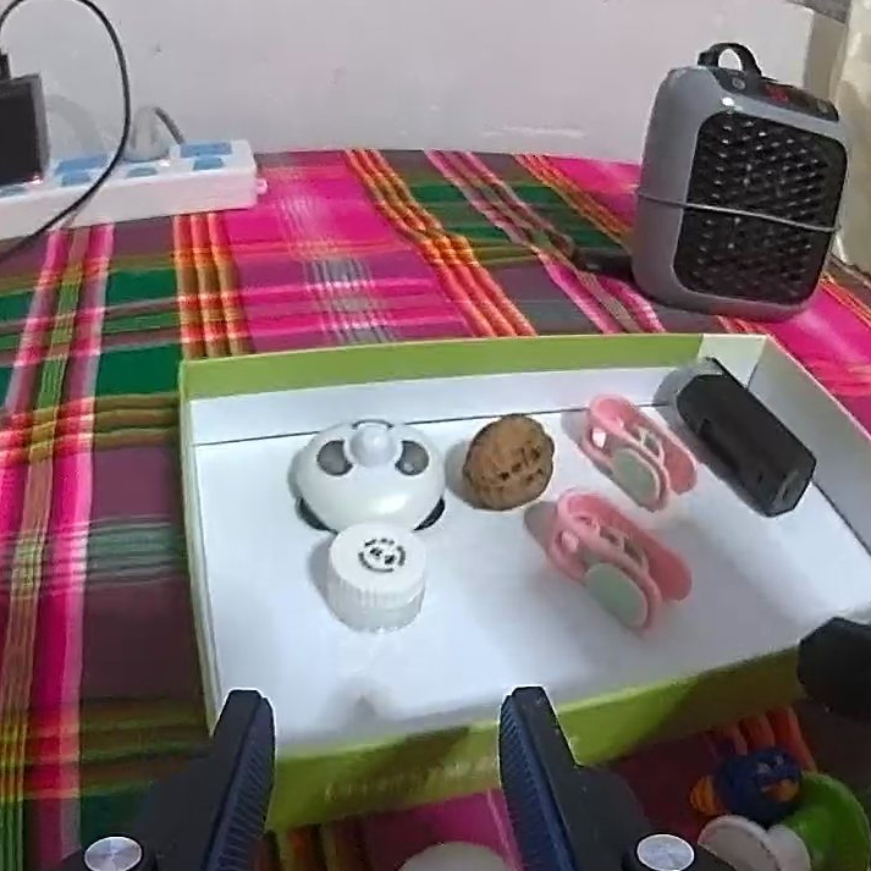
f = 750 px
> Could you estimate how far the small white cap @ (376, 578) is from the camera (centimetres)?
19.5 cm
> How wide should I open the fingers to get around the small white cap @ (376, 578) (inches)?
1.1 in
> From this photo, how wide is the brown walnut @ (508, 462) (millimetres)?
29 mm
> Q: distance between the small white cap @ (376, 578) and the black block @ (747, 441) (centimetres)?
15.2 cm
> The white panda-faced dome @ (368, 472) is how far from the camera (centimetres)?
22.6 cm
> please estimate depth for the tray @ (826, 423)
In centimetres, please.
25.8 cm
